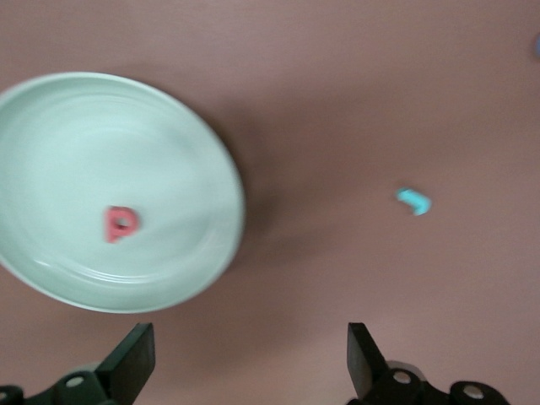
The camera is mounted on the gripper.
Query: What's the forward offset of the green plate seen at (93, 143) from the fingertips along the tool axis (centimetres)?
Result: Approx. 9.3 cm.
Query: To center the green plate seen at (93, 143) on the gripper's axis, what sideways and vertical motion is required (centimetres)?
Result: 12.7 cm to the left, then 10.3 cm up.
